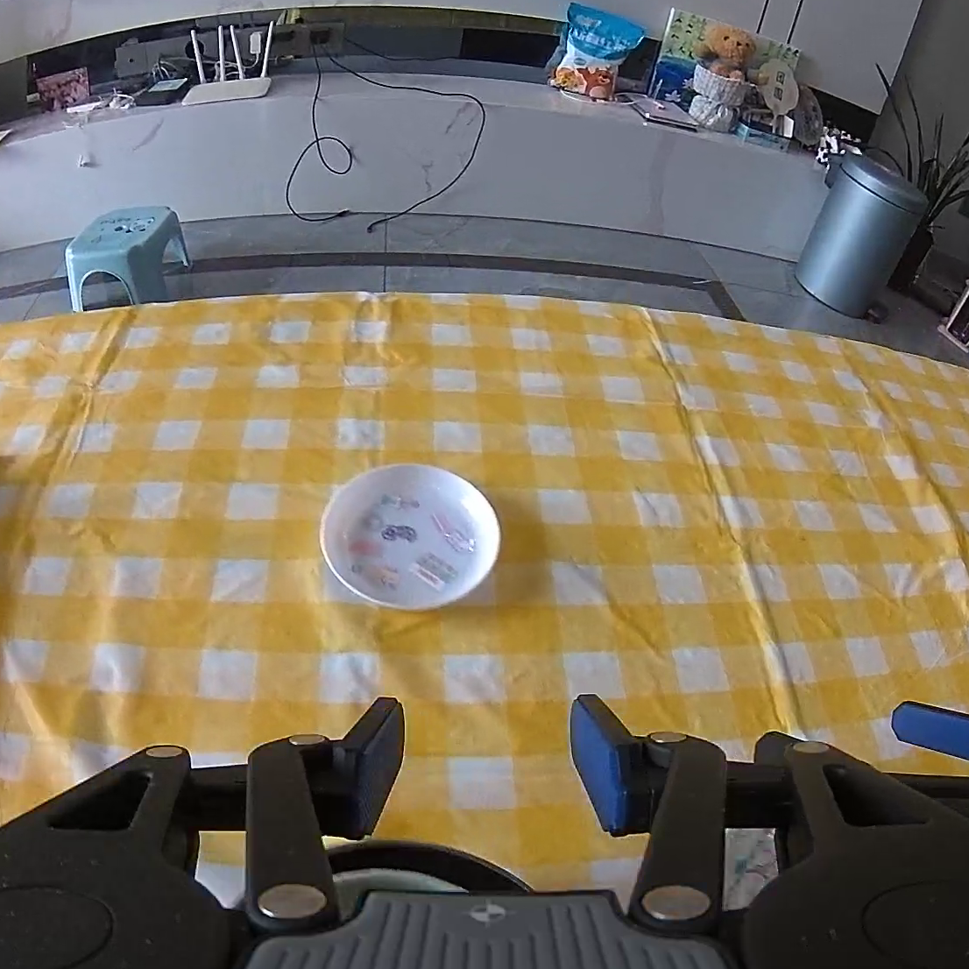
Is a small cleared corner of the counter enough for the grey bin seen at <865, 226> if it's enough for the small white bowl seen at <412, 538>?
no
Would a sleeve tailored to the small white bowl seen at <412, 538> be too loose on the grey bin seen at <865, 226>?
no
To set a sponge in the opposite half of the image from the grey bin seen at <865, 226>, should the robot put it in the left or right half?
left
